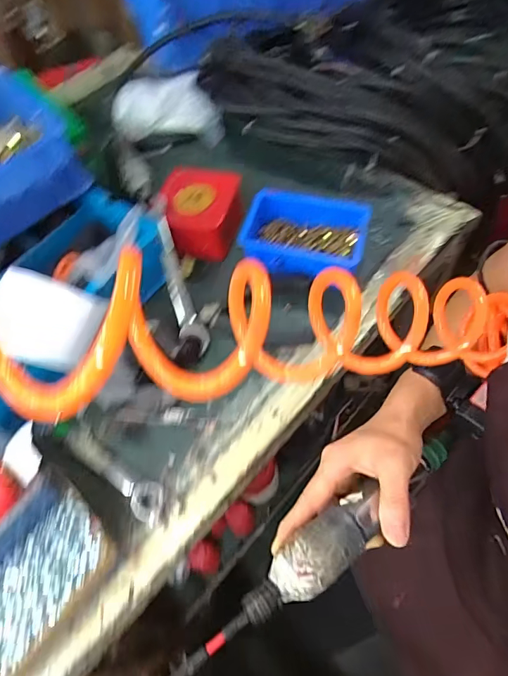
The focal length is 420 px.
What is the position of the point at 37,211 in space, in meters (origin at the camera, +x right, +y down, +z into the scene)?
(-0.264, -0.154, 0.509)

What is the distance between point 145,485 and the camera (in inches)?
16.08

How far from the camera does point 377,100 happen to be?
1.925 feet

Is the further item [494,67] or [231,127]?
[494,67]

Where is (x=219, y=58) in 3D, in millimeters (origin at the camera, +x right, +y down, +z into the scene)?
(-55, -449, 670)

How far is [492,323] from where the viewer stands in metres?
0.35

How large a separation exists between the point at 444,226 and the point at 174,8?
59.2 cm

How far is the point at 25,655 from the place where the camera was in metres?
0.34

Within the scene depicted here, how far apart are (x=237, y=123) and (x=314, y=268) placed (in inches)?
10.81

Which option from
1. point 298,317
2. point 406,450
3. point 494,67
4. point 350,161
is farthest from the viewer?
point 494,67

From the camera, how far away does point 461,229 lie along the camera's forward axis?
0.54 metres

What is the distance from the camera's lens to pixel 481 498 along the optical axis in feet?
1.41

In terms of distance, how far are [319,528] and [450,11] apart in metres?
0.88

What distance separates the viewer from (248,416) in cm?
45.9

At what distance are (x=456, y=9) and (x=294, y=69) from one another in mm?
371

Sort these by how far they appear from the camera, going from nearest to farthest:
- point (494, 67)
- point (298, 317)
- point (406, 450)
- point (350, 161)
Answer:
1. point (406, 450)
2. point (298, 317)
3. point (350, 161)
4. point (494, 67)

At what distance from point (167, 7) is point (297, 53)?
26.5 cm

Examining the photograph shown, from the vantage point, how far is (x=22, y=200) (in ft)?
1.61

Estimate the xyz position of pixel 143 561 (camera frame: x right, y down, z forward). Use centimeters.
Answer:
(-10.3, 20.9, 39.0)

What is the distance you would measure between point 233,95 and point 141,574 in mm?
638

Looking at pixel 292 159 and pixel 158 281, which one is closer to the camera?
pixel 158 281

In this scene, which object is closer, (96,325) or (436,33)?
(96,325)

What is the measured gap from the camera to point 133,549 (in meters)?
0.40
